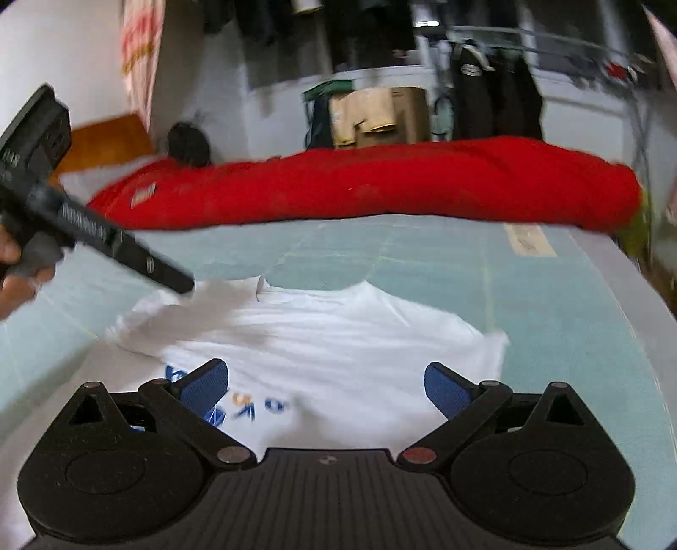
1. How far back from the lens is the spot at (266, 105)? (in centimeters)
about 219.4 cm
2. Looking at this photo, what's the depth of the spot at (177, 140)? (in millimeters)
about 1634 mm
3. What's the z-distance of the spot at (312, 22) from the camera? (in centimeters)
about 173.2 cm
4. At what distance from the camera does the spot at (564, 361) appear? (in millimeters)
about 224 mm
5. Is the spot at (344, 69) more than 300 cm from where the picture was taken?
no
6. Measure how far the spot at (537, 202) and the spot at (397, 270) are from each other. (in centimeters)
about 33.3 cm
